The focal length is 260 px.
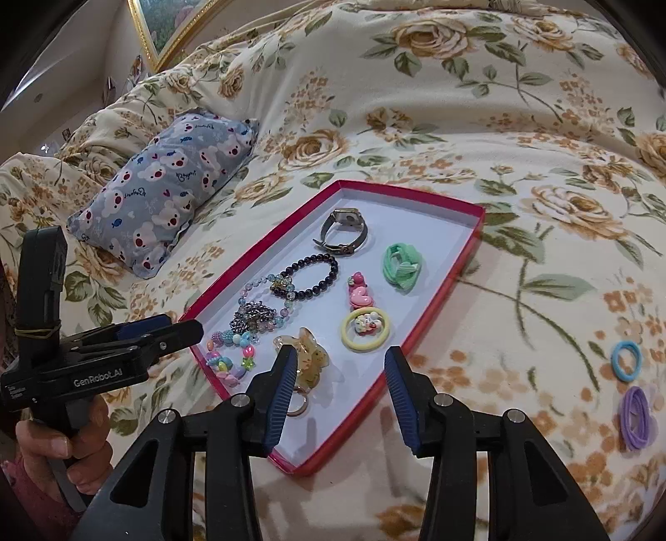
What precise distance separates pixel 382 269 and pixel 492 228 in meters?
0.14

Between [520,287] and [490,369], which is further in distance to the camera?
[520,287]

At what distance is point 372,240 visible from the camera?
0.920ft

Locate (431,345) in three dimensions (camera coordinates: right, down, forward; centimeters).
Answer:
(6.9, 4.5, 17.9)

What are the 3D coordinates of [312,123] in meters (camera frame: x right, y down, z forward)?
(-0.060, -0.387, 0.525)

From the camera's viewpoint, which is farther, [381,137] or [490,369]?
[381,137]

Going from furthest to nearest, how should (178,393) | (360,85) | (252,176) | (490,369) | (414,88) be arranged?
(252,176), (360,85), (414,88), (178,393), (490,369)

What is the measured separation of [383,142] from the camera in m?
0.47

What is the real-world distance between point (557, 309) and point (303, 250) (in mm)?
276

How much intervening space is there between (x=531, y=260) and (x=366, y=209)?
213 millimetres

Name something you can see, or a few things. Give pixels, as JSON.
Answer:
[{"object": "purple hair tie", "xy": [637, 418]}, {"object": "blue hair tie", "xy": [627, 361]}]

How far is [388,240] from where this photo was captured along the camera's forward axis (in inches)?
10.78

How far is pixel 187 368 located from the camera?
0.24 m

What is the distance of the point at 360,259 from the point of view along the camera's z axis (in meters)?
0.27

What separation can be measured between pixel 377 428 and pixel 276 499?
0.275 ft

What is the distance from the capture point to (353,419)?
141 millimetres

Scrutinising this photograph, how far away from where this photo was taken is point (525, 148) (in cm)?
31.8

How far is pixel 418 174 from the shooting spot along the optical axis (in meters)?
0.38
